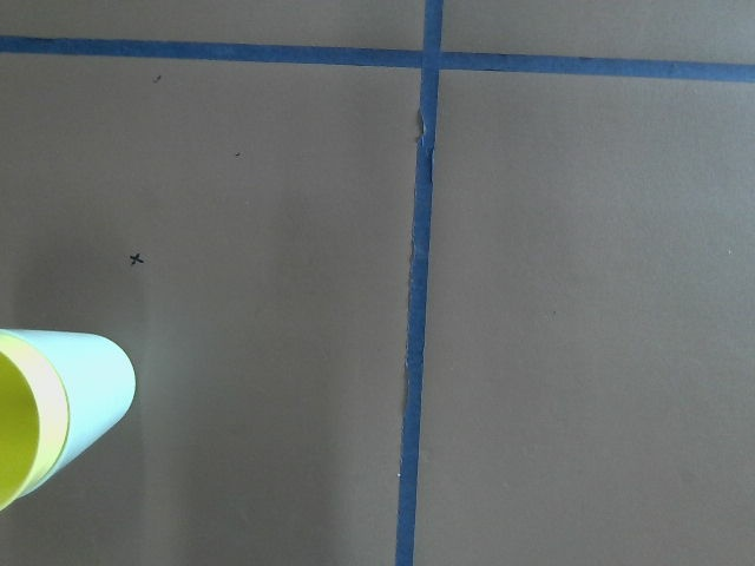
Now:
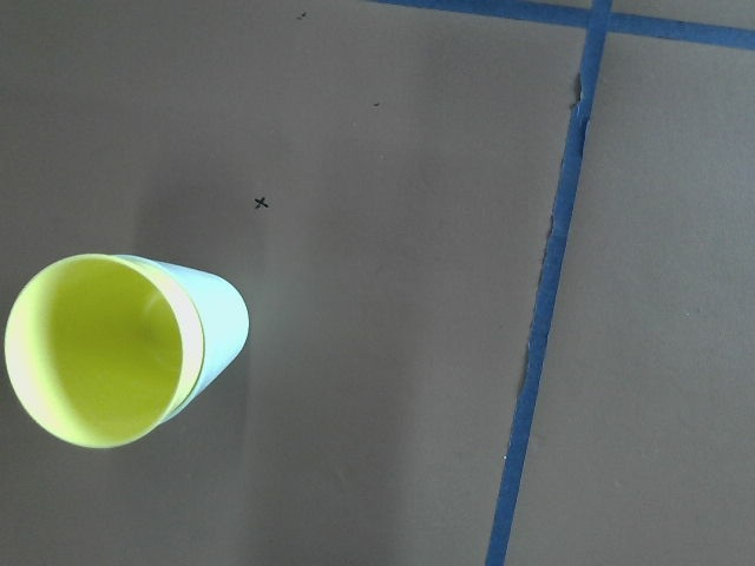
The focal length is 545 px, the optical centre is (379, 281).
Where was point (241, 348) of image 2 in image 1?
[129, 406]
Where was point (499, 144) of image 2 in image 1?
[356, 180]
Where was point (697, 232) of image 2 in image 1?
[544, 241]
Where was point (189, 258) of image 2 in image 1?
[70, 322]
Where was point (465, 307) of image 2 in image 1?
[344, 335]
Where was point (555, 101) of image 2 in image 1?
[401, 136]
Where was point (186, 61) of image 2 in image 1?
[49, 132]
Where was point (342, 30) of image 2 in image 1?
[197, 88]
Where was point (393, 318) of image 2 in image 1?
[277, 355]
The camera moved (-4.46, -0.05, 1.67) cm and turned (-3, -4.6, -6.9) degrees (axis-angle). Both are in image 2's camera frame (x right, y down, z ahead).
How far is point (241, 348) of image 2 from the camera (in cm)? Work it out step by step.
Same point in image 1: (129, 406)
Lens distortion: small
Corrected for the turn = (129, 406) rotated by (3, 4.6, 6.9) degrees = (171, 346)
Parallax in x = 171 − 241 = -70 px
Pixels from centre = 171 − 379 = -208 px
Depth = (focal length × move right − pixels from centre × move ahead) / parallax = (545 × (-4.46) − (-208) × 1.67) / (-70) = (-2430.7 − (-347.36)) / (-70) = -2083.34 / (-70) = 29.8 cm
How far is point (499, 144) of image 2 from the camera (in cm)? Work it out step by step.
Same point in image 1: (356, 180)
Lens distortion: small
Corrected for the turn = (356, 180) rotated by (3, 4.6, 6.9) degrees = (414, 151)
Parallax in x = 414 − 499 = -85 px
Pixels from centre = 414 − 379 = 35 px
Depth = (focal length × move right − pixels from centre × move ahead) / parallax = (545 × (-4.46) − 35 × 1.67) / (-85) = (-2430.7 − 58.45) / (-85) = -2489.15 / (-85) = 29.3 cm
